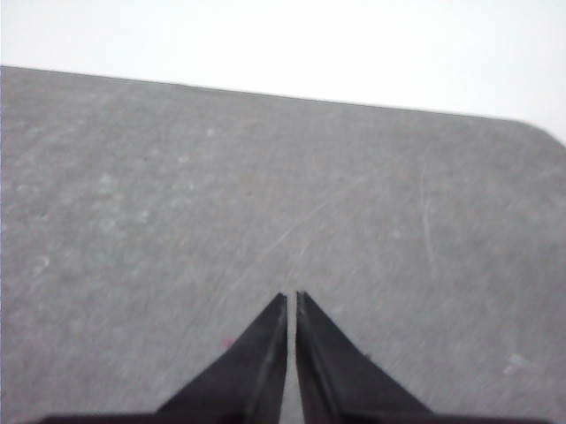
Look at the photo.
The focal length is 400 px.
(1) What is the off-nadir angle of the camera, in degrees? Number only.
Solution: 56
